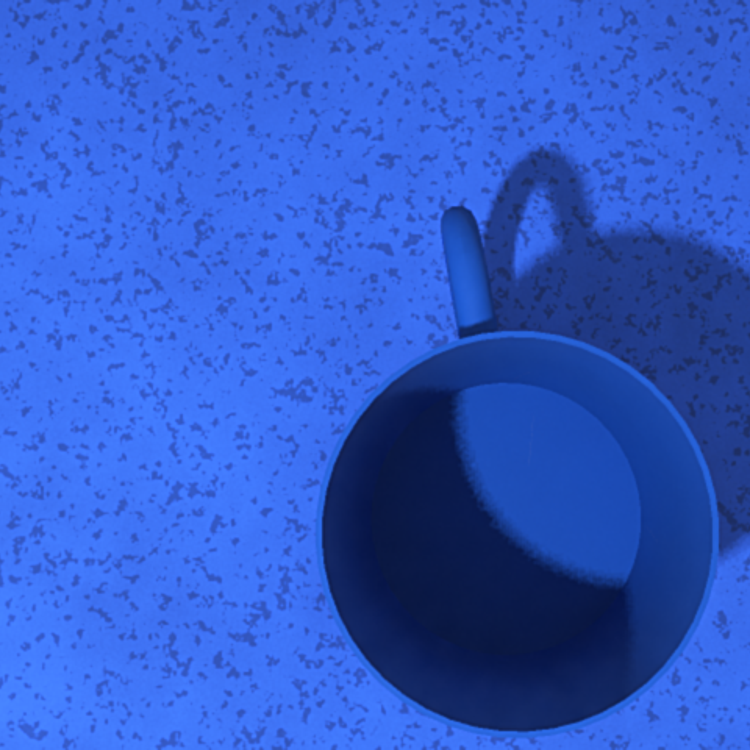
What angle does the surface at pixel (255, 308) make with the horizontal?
roughly 0 degrees
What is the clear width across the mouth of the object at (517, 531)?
roughly 9 cm
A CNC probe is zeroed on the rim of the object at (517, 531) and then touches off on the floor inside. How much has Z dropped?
roughly 9 cm
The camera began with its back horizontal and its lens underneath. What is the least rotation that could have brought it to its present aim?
roughly 7 degrees
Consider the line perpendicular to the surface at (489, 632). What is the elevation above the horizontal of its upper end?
roughly 90 degrees
